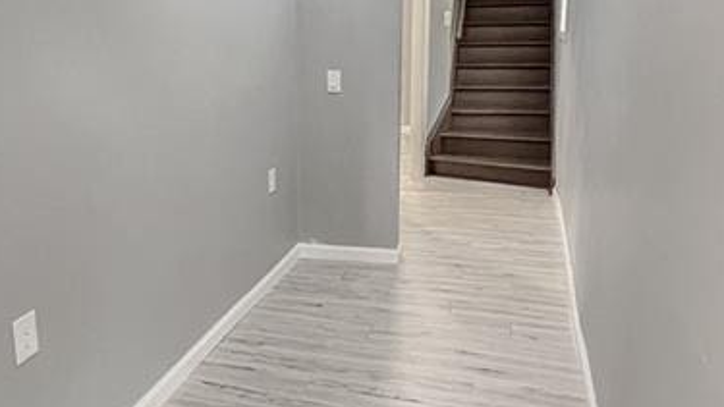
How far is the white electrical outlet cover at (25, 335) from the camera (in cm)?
156.1
